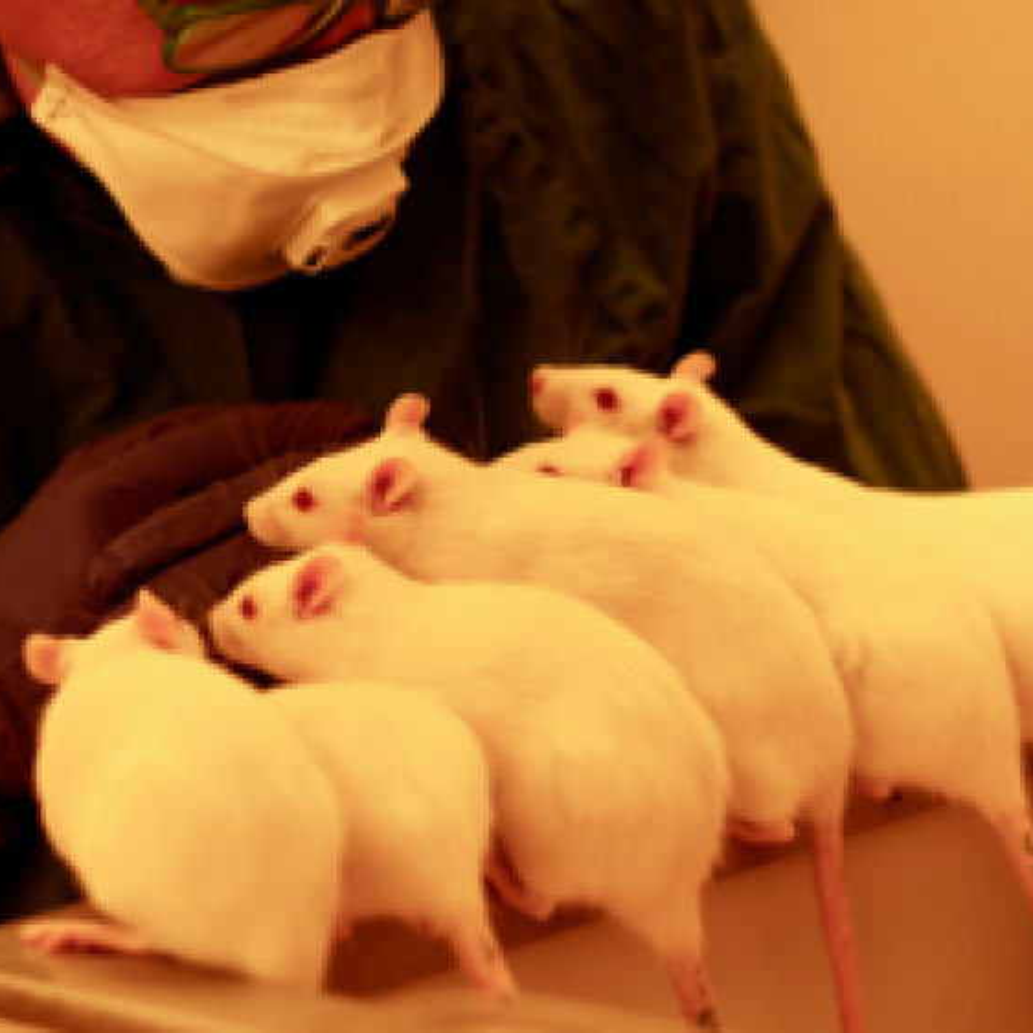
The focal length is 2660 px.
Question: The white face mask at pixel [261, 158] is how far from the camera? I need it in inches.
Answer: 39.9 inches

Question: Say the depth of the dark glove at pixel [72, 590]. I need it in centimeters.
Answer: 87.1 centimeters

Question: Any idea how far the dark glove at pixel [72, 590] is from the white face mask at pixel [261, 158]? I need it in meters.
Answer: 0.219 meters

